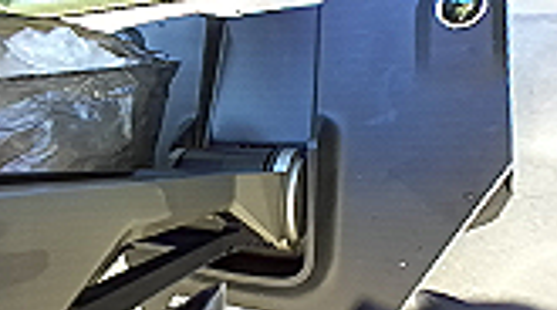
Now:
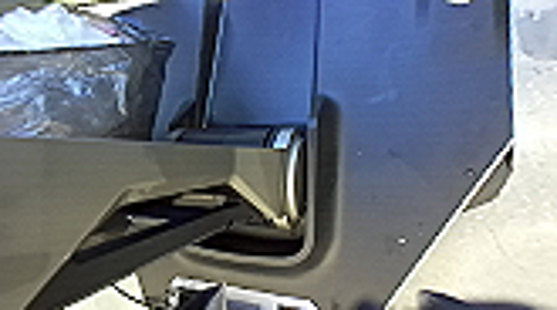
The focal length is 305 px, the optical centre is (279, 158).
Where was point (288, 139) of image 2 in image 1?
[288, 162]
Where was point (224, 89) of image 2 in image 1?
[225, 106]
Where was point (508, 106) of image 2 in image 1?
[506, 131]
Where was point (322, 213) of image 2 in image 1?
[320, 235]
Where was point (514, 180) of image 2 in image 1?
[514, 202]
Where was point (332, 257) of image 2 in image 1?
[330, 280]
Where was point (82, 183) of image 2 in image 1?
[77, 224]
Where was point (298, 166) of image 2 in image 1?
[298, 189]
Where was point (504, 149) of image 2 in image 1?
[504, 173]
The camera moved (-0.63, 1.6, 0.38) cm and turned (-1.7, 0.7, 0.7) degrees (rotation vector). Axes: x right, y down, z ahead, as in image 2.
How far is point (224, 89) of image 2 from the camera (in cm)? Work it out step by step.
Same point in image 1: (225, 106)
Lens distortion: small
With the camera's turn undone = (225, 106) rotated by (1.7, -0.7, -0.7) degrees = (220, 97)
Parallax in y = 97 − 89 = 8 px, too small to triangulate
Depth by eye ≈ 48.2 cm
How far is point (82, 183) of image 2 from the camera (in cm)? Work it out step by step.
Same point in image 1: (77, 224)
Lens distortion: small
With the camera's turn undone = (77, 224) rotated by (1.7, -0.7, -0.7) degrees = (74, 218)
Parallax in y = 218 − 183 = 35 px
Pixels from centre = 218 − 158 = 60 px
Depth = (focal length × move down − pixels from centre × move ahead) / parallax = (305 × 1.6 − 60 × 0.38) / 35 = (488 − 22.8) / 35 = 465.2 / 35 = 13.3 cm
